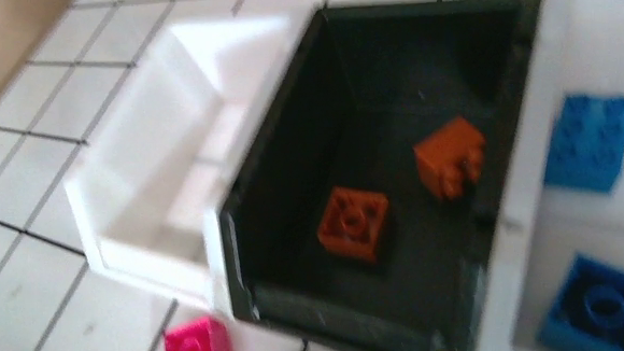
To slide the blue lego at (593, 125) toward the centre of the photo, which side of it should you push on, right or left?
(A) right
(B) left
A
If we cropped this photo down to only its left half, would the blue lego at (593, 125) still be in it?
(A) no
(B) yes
A
